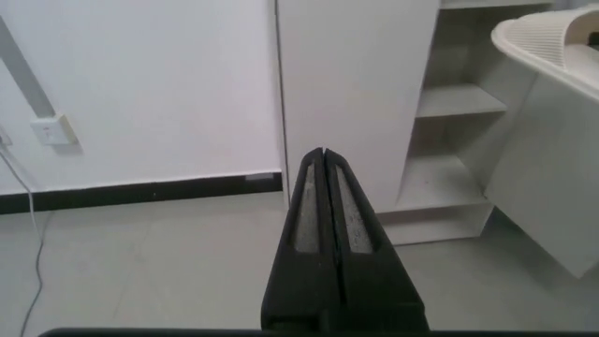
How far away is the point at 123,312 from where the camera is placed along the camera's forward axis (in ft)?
1.610

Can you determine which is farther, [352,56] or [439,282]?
[439,282]

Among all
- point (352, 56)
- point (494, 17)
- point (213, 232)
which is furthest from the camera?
point (213, 232)

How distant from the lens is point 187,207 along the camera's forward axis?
0.647 meters

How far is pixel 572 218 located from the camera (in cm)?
38.8

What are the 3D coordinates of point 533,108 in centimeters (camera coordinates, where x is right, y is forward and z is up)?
(32.5, 41.7, 8.8)

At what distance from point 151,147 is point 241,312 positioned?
353 mm

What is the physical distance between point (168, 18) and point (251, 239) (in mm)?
407

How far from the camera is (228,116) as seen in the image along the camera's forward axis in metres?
0.576

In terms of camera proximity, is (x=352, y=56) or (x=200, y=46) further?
(x=200, y=46)

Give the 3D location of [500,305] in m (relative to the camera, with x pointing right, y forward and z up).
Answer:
(0.333, 0.496, -0.222)

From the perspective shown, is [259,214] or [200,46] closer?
[200,46]

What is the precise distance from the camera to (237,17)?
48.7 centimetres

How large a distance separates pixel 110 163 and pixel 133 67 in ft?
0.675

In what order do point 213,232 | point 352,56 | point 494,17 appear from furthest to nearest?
1. point 213,232
2. point 494,17
3. point 352,56

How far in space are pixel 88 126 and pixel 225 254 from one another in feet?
1.135

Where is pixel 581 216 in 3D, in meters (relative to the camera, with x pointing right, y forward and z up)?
(0.357, 0.378, -0.057)

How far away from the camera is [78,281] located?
53.3 centimetres

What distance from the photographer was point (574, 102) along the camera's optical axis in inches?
14.46

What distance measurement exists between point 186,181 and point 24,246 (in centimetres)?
33.1

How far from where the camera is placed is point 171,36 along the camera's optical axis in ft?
1.618

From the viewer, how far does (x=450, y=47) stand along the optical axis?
537 millimetres

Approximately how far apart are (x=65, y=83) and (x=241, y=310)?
0.484 m
